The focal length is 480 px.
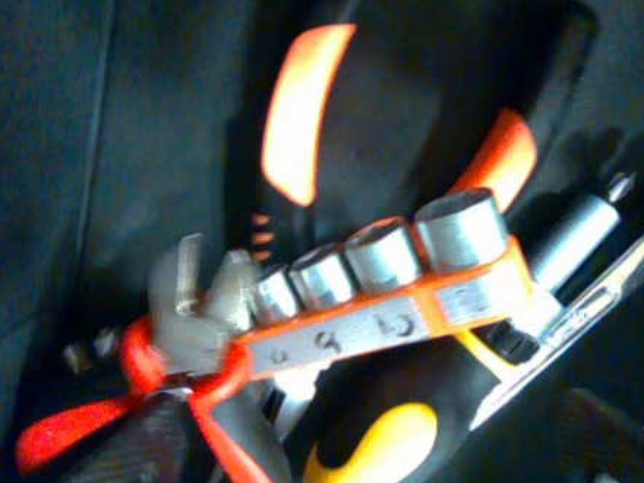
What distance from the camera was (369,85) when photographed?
114mm

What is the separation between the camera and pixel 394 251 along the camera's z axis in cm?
9.0

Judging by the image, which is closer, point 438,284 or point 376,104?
point 438,284

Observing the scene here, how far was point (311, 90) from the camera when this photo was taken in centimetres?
9.7

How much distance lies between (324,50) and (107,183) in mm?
66

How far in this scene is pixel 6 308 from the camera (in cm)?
10.6

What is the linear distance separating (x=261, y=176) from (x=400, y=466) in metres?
0.079

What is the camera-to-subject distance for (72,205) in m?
0.120

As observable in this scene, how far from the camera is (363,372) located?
123 millimetres

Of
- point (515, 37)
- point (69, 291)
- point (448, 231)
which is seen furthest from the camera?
point (69, 291)

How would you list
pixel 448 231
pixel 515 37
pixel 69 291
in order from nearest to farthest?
pixel 448 231, pixel 515 37, pixel 69 291

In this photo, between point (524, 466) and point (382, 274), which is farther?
point (524, 466)

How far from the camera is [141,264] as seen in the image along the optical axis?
132 millimetres

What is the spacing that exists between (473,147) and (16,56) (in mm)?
95

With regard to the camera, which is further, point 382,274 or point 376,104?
point 376,104

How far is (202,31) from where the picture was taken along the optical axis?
0.112 meters

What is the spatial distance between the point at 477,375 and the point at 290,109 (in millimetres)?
75

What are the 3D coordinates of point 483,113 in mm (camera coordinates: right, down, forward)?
(40, -32, 114)

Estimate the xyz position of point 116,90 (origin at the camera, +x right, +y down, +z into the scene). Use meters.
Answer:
(-0.048, -0.035, 0.117)

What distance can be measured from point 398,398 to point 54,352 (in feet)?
0.297

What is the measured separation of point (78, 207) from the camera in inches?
4.82

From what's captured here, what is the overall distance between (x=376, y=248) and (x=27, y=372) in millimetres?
92

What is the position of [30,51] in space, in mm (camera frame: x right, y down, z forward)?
(-51, -33, 90)
